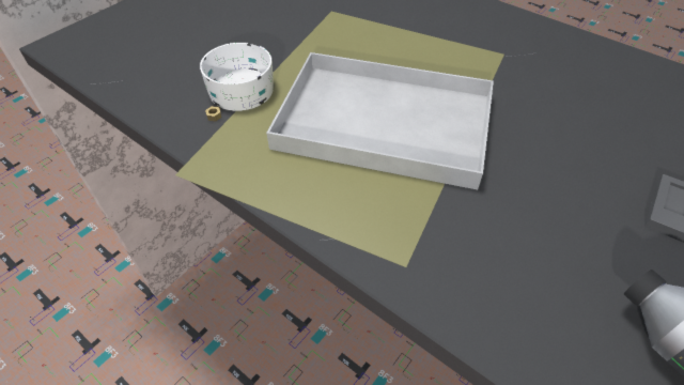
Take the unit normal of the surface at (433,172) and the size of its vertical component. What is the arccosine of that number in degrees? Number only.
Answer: 90
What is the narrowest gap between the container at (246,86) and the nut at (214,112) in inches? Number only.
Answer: 0.3
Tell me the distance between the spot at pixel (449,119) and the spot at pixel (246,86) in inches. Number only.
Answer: 9.4
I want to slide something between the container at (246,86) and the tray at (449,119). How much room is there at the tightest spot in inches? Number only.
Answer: 1.2
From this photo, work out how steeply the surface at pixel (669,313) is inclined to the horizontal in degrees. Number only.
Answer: 56
